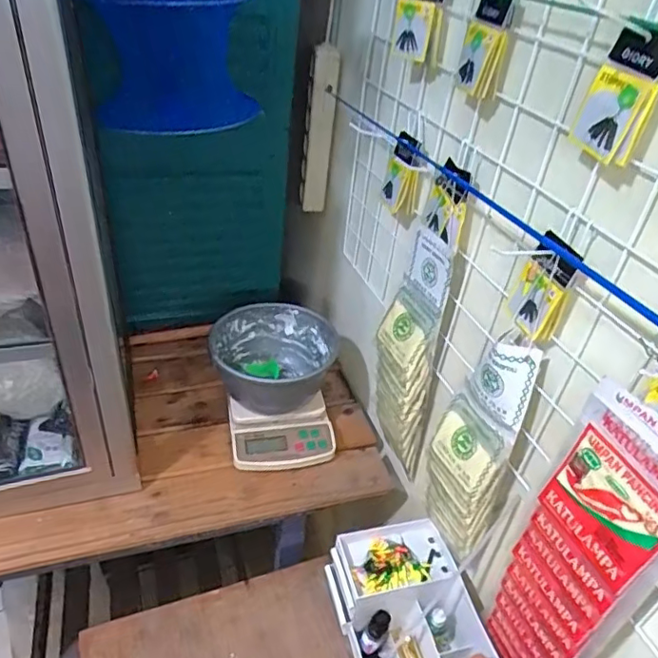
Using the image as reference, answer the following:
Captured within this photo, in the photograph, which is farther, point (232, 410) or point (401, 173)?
point (232, 410)

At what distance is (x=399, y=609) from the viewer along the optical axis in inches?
28.28

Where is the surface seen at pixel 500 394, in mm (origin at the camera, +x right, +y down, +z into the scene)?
(176, 67, 577)

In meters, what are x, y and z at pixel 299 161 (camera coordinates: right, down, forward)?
(-0.050, -0.279, 0.933)

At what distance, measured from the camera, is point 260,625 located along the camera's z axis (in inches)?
29.52

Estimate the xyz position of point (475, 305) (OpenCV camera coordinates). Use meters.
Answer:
(0.178, -0.028, 0.683)

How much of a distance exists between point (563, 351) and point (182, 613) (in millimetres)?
590

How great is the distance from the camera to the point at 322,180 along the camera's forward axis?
37.68 inches

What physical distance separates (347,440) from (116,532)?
36.7 centimetres

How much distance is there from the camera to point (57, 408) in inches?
31.08

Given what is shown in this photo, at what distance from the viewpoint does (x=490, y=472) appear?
606mm

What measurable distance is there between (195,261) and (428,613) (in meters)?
0.72

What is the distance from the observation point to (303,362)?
3.135 ft

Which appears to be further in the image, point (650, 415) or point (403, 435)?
point (403, 435)

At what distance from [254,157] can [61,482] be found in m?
0.56

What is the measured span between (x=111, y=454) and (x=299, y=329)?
343 mm

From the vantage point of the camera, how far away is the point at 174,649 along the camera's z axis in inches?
28.19

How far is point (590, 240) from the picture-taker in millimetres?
485

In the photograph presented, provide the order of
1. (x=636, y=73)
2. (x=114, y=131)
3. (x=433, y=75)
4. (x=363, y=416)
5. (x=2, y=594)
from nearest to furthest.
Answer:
1. (x=636, y=73)
2. (x=433, y=75)
3. (x=114, y=131)
4. (x=363, y=416)
5. (x=2, y=594)

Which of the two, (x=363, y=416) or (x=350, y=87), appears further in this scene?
(x=363, y=416)

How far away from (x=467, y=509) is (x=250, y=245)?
2.110 ft

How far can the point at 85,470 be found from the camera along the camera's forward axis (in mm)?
739

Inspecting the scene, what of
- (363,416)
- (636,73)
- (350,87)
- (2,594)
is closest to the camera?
(636,73)
